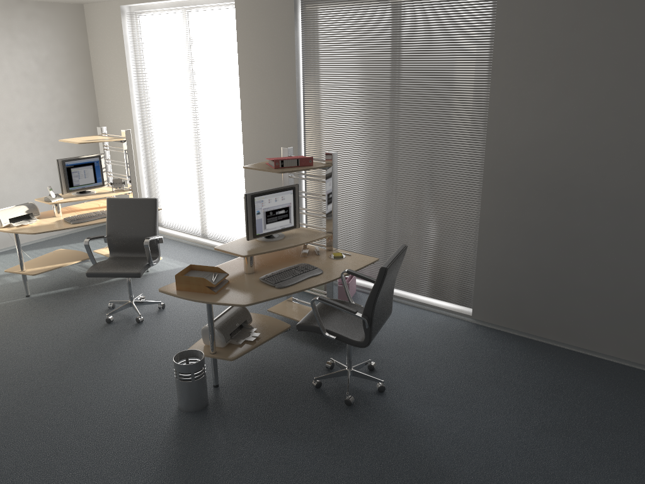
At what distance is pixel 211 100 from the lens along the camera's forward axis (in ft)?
21.8

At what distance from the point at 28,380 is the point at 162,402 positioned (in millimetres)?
1140

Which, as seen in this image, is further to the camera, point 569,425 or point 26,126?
point 26,126

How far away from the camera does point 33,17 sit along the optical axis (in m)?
6.90

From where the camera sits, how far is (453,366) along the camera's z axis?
4.34 meters

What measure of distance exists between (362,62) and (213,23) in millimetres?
2132

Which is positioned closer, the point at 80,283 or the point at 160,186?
the point at 80,283

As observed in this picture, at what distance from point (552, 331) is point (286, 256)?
7.53 ft

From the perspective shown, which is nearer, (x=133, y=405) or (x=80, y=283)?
(x=133, y=405)

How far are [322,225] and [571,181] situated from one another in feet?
8.43

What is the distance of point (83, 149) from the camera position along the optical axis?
7.72m

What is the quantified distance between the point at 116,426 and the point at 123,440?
174mm

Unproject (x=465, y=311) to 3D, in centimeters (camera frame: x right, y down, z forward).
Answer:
(132, 64, 517)

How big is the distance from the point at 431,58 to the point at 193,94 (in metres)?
3.10

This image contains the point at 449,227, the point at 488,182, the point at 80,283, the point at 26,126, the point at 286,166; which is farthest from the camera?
the point at 26,126

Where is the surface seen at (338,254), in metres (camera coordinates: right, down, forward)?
(0.13, 0.11, 4.59)

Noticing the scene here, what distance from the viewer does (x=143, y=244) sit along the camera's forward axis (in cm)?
530

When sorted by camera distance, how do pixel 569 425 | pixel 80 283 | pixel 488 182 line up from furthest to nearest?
pixel 80 283, pixel 488 182, pixel 569 425

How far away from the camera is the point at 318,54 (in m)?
5.43

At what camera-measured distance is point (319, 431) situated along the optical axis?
3610 mm

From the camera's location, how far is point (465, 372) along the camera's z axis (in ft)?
14.0

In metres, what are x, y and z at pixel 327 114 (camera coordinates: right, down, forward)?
(0.05, -1.27, 5.55)

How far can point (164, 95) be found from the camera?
22.8 feet
